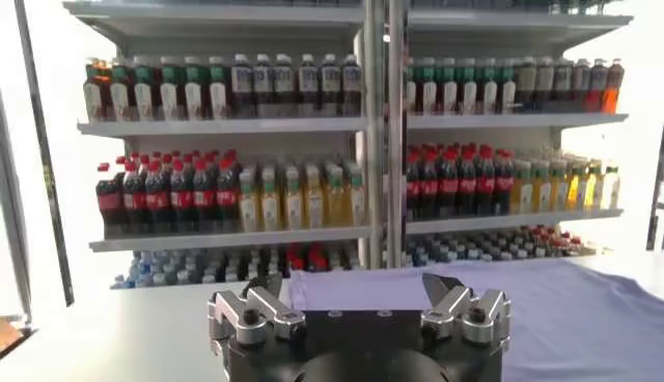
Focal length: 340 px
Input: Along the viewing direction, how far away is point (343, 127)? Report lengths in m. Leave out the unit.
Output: 1.117
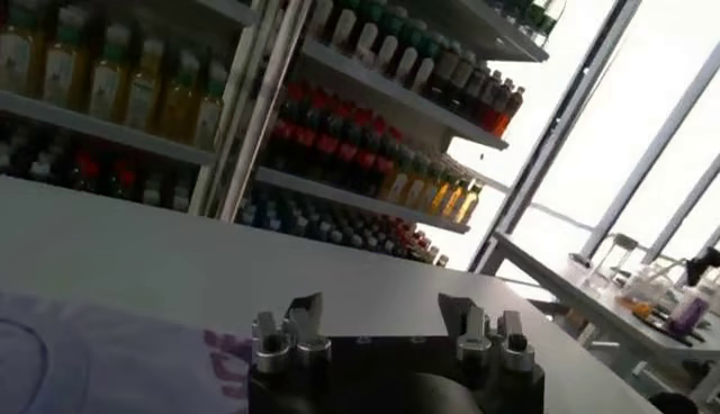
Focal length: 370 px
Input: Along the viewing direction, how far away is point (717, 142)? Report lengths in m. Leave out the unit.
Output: 2.560
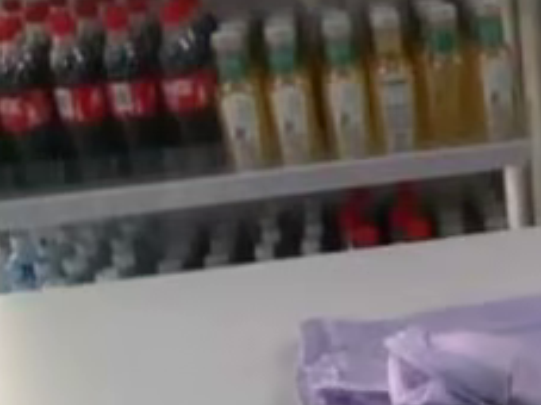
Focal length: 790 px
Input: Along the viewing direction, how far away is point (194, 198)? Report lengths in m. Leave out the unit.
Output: 1.142
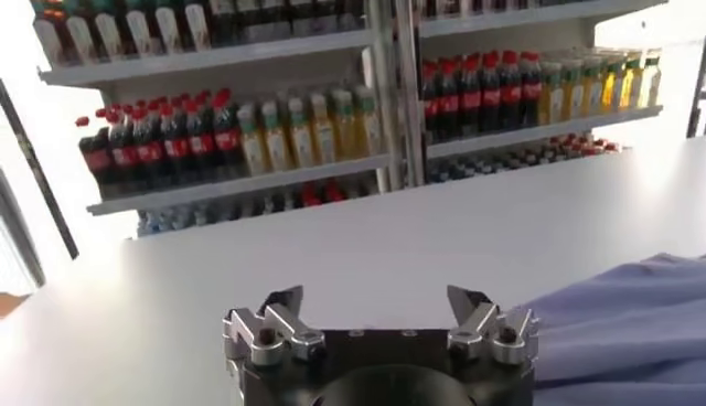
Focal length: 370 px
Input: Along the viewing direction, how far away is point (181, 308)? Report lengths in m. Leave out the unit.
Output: 0.379
